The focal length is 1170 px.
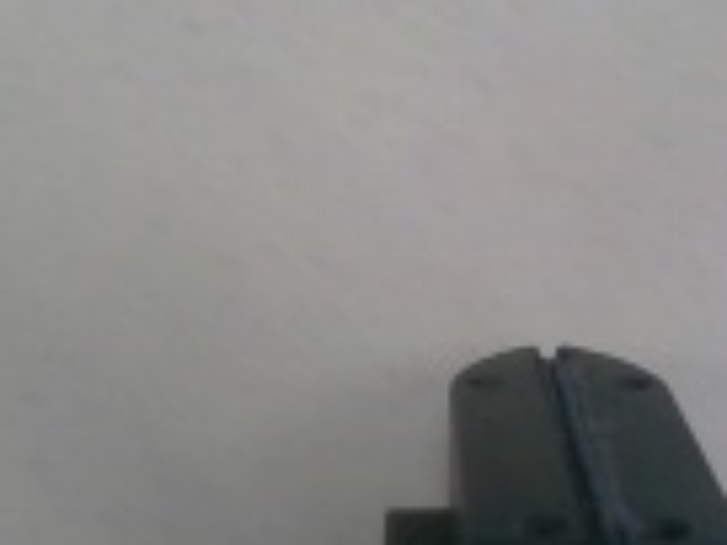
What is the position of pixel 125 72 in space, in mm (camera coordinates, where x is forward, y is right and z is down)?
(135, -26, -22)

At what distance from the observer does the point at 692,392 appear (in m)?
0.112

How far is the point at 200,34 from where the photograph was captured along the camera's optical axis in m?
0.134

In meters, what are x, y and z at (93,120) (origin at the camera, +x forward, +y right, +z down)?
(0.135, -0.030, -0.017)

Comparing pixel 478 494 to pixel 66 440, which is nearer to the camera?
pixel 478 494

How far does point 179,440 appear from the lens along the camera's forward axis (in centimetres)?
12.3

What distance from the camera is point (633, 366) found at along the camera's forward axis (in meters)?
0.114

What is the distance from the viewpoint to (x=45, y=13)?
0.140 metres

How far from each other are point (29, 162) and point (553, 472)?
7.9 centimetres

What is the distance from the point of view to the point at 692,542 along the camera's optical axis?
0.073 meters

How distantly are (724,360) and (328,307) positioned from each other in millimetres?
41

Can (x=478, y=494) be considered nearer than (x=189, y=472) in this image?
Yes

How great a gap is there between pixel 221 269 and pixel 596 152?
0.136 feet

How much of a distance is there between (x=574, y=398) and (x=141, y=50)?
71 millimetres

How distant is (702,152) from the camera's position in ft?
0.387

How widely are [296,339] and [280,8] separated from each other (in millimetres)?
38

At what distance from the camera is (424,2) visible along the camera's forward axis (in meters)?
0.129

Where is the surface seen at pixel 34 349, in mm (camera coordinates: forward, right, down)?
(129, -36, 9)

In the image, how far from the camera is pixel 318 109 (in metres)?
0.129

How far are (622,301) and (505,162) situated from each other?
0.019 meters
